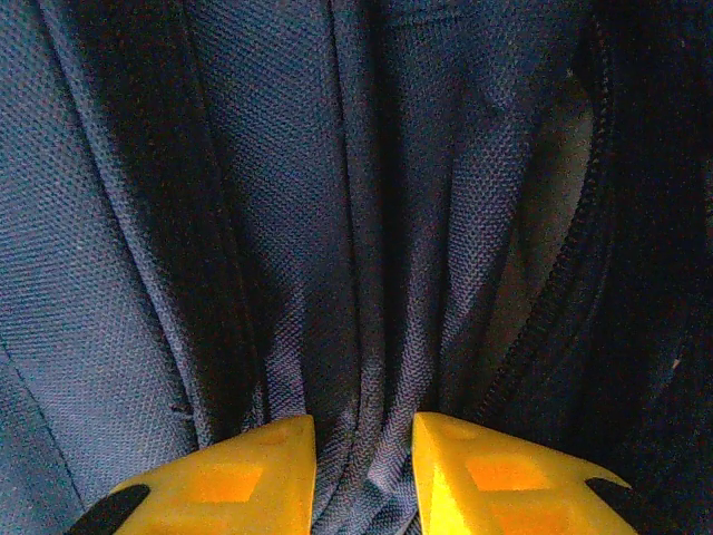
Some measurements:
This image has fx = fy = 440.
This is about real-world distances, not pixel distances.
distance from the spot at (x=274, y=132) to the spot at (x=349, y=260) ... 3 centimetres
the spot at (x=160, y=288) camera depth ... 7 centimetres
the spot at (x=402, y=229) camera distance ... 8 centimetres
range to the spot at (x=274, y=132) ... 7 centimetres
